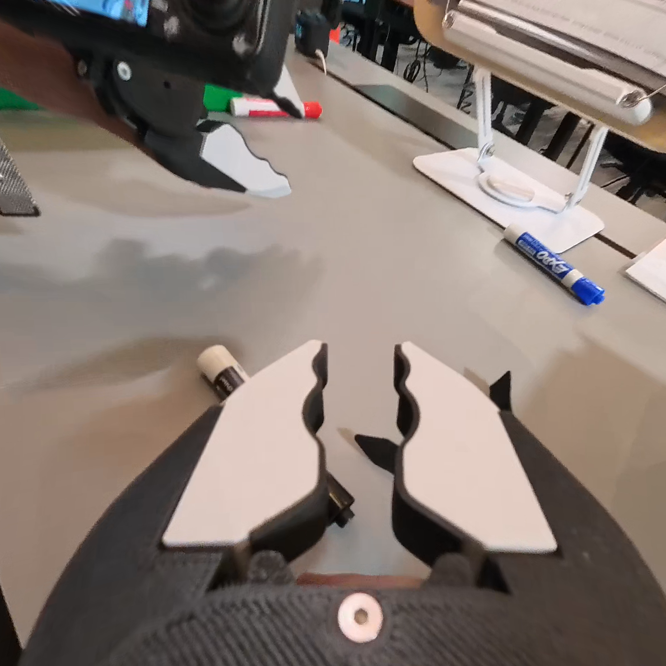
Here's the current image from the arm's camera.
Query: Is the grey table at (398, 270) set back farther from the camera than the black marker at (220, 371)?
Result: yes
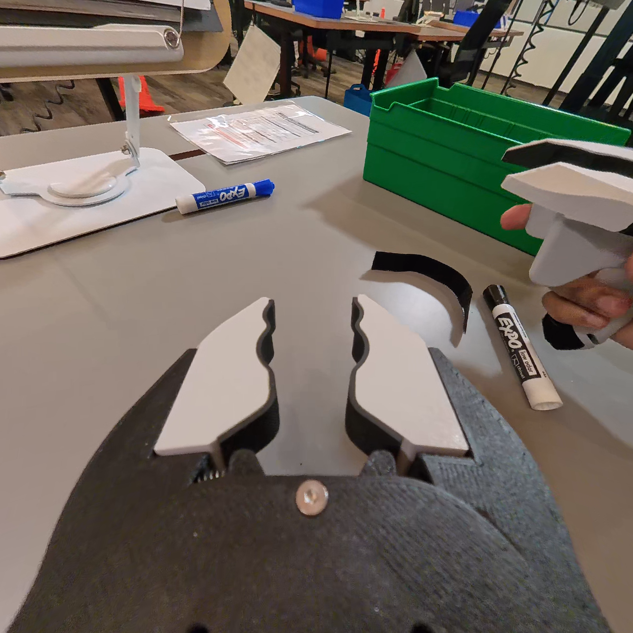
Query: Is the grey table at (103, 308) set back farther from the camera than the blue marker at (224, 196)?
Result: no
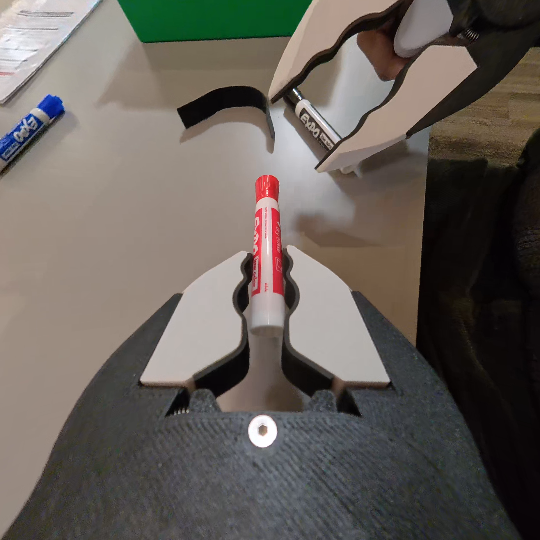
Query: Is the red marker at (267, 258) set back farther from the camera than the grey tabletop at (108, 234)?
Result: no
